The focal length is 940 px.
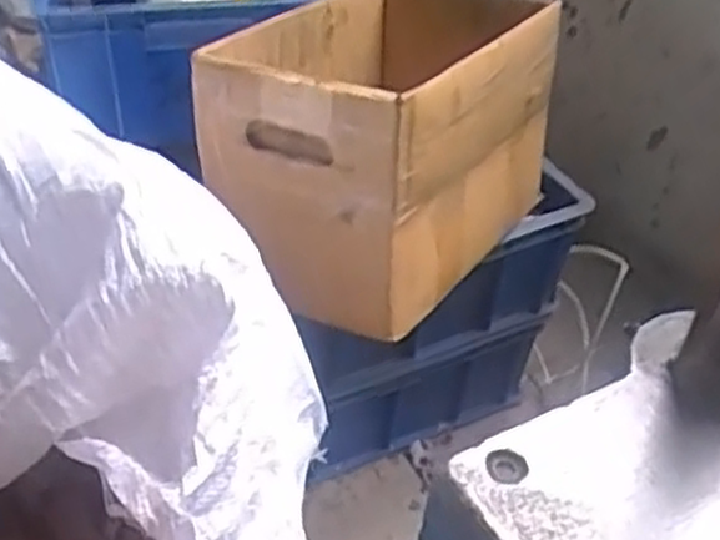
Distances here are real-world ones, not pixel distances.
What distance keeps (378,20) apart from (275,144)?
269mm

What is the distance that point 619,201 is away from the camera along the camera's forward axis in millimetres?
1356

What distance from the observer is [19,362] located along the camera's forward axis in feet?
1.537

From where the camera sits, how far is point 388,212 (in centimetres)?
68.1

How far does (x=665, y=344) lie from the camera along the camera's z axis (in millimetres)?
580

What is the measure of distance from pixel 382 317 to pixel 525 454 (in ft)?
0.790

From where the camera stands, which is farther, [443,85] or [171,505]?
[443,85]

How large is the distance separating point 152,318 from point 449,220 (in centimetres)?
35.5

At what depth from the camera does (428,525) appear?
0.536 meters

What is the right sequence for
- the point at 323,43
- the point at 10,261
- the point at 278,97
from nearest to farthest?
1. the point at 10,261
2. the point at 278,97
3. the point at 323,43

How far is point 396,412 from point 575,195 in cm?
28.8

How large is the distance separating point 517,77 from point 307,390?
34.2 cm

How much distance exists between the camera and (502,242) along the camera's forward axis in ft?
2.915

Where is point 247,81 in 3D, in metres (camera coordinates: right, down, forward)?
(-0.082, -0.137, 0.690)

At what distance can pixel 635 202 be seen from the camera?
133.9 centimetres

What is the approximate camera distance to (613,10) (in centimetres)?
130.0

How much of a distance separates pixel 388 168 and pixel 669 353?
22.5 centimetres

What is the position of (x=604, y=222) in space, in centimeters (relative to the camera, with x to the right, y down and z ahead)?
(35.9, -6.9, 138.8)

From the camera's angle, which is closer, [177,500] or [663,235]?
[177,500]

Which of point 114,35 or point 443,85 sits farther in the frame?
point 114,35

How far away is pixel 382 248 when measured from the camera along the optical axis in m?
0.696

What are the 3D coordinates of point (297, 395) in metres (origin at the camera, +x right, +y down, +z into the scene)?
(-0.040, 0.081, 0.600)

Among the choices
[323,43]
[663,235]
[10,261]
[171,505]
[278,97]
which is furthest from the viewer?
[663,235]
